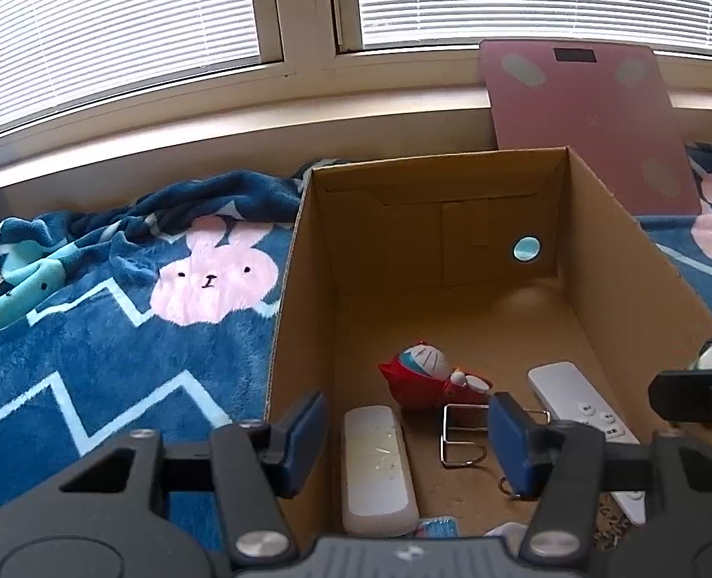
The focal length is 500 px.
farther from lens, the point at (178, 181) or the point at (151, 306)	the point at (178, 181)
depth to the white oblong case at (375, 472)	27.7 centimeters
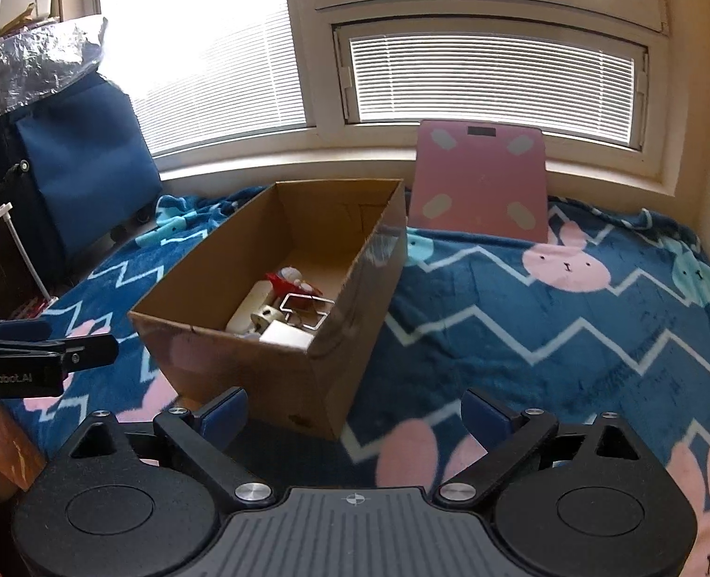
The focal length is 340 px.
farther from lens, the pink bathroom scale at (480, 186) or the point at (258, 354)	the pink bathroom scale at (480, 186)
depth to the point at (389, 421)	31.9 centimeters
